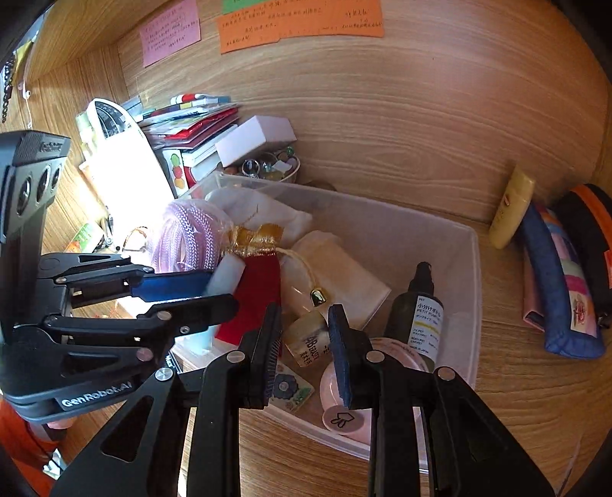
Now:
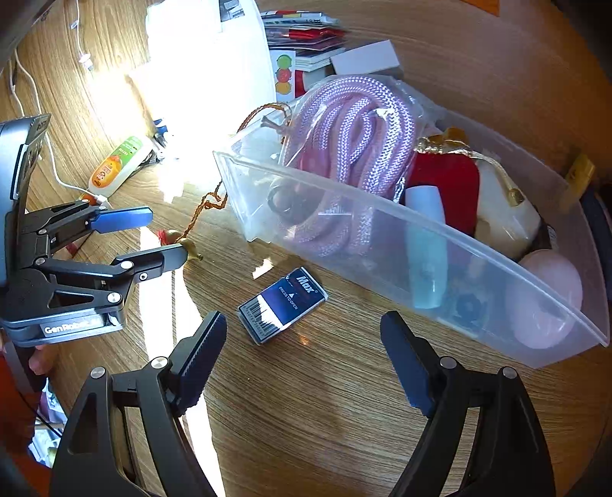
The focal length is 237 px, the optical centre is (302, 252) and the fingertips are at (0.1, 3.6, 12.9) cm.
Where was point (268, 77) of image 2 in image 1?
[161, 179]
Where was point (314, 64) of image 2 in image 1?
[196, 159]
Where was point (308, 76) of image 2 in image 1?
[194, 170]
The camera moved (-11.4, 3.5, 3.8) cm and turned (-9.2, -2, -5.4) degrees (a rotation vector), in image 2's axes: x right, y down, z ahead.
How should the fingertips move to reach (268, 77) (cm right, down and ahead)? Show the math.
Match in image 1: (161, 179)
Lens distortion: too large to triangulate
Depth: about 18.5 cm
Right of the camera: about -3.4 cm
Down from the camera: about -17.4 cm
Offset = (right, down, depth) - fingertips = (-3.4, -17.4, 18.5) - (0.1, 3.6, 12.9) = (-3.5, -21.0, 5.6) cm
Between the fingers? no
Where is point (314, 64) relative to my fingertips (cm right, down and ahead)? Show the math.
Match in image 1: (196, 159)
Lens distortion: too large to triangulate
Depth: about 18.4 cm
Right of the camera: about 1.2 cm
Down from the camera: about -19.2 cm
Offset = (right, down, depth) - fingertips = (1.2, -19.2, 18.4) - (0.1, 3.6, 12.9) = (1.1, -22.8, 5.5) cm
Between the fingers? no
